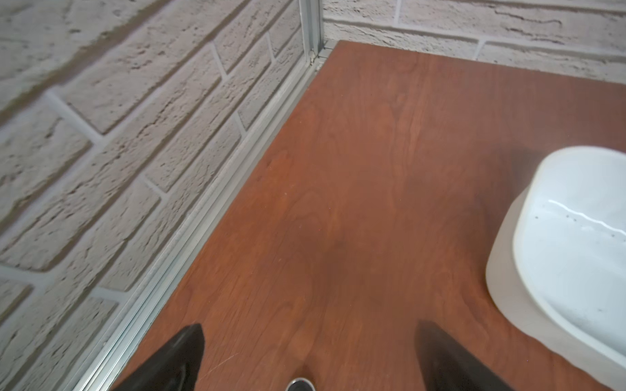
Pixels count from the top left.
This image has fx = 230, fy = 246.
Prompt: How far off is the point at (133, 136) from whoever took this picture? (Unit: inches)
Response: 8in

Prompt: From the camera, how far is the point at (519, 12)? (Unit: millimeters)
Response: 337mm

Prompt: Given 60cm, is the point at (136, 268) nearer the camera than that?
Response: yep

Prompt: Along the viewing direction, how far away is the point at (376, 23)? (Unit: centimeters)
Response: 43cm

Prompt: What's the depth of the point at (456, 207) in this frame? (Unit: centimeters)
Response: 26cm

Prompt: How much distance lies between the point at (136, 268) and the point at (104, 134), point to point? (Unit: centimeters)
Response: 14cm

